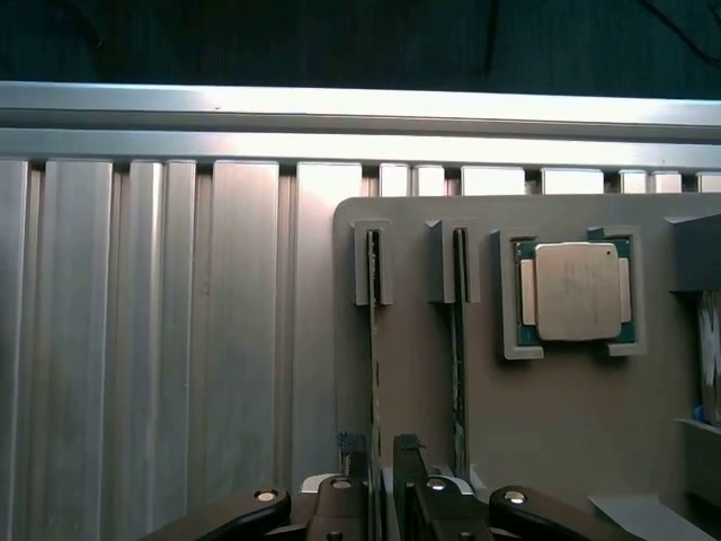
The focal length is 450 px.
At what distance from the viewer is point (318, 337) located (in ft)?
0.682

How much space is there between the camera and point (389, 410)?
0.202 m

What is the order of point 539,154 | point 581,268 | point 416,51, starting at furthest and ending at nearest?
point 416,51 → point 539,154 → point 581,268

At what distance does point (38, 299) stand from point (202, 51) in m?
1.040

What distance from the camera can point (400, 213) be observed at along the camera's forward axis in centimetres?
20.8

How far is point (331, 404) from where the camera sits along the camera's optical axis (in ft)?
0.677

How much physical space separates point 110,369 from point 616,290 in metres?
0.233

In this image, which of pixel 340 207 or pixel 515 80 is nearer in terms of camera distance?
pixel 340 207

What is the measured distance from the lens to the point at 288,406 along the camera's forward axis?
20.8 cm

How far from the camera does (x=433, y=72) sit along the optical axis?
108.8 cm

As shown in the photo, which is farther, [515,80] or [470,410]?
[515,80]

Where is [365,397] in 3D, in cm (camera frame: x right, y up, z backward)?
(0.3, -5.6, -20.4)

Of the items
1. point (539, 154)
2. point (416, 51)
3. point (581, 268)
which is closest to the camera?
point (581, 268)

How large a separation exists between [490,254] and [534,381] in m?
0.062

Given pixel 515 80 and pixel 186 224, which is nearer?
pixel 186 224

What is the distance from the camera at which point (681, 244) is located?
0.672 ft

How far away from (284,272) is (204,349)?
52 mm

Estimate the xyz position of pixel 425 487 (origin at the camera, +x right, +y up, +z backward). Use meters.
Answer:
(0.014, -0.046, -0.097)

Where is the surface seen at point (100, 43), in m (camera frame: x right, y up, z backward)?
(-0.617, 0.554, -1.046)

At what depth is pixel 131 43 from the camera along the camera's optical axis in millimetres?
1052

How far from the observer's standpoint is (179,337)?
0.208 meters

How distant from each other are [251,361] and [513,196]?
0.478 feet

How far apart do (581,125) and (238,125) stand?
17.1 cm
